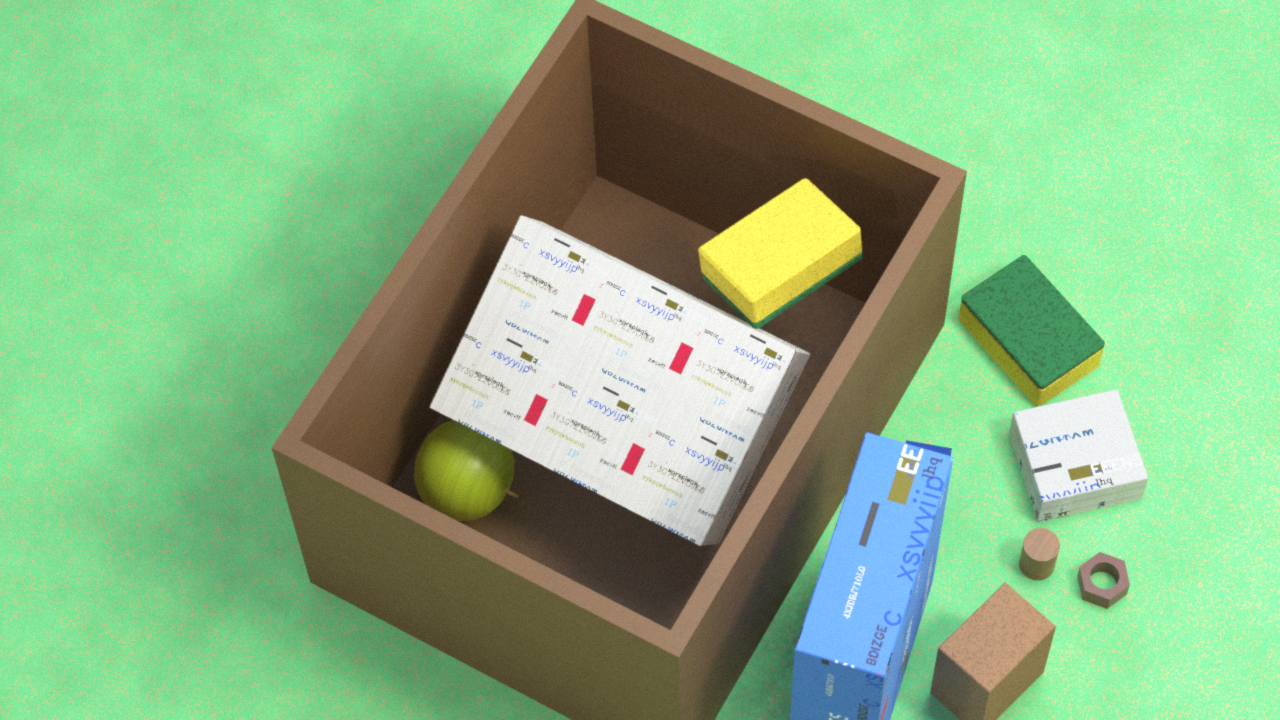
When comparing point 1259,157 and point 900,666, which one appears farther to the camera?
point 1259,157

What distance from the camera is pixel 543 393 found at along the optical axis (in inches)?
82.28

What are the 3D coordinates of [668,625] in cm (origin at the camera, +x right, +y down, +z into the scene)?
(2.0, 18.6, 214.5)

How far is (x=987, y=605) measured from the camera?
2.06 m

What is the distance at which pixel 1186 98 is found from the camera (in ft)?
7.68

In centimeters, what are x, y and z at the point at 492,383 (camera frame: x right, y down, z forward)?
(-10.1, 1.6, 209.9)

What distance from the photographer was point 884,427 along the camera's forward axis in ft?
7.27

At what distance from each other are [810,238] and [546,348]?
7.67 inches

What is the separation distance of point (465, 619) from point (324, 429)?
0.538 feet

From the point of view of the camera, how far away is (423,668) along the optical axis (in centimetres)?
213.7

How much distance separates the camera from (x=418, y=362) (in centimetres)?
212.6

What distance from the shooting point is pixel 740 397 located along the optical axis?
2.06 metres

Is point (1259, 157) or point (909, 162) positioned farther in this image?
point (1259, 157)

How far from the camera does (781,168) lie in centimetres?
215.9

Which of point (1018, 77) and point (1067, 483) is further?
point (1018, 77)

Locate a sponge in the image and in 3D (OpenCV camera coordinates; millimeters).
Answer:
(1031,330), at (282, -21, 2211)

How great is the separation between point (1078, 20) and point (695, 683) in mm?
681

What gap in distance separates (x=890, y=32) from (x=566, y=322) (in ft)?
1.44
